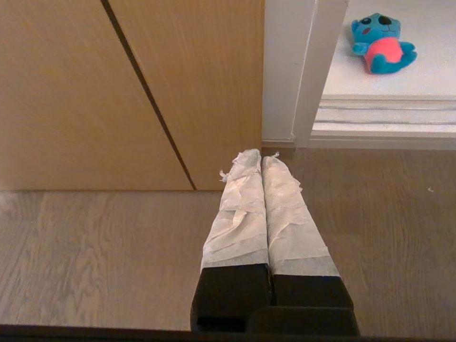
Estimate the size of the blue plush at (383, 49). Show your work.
Actual size ≈ 16.3 cm
Edge pixels: (364, 18), (397, 71)
Size in pixels = √((397 − 364)² + (71 − 18)²) = 62 px
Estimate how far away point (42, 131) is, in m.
0.53
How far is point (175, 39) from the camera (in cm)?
34.8
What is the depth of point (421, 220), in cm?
71.8
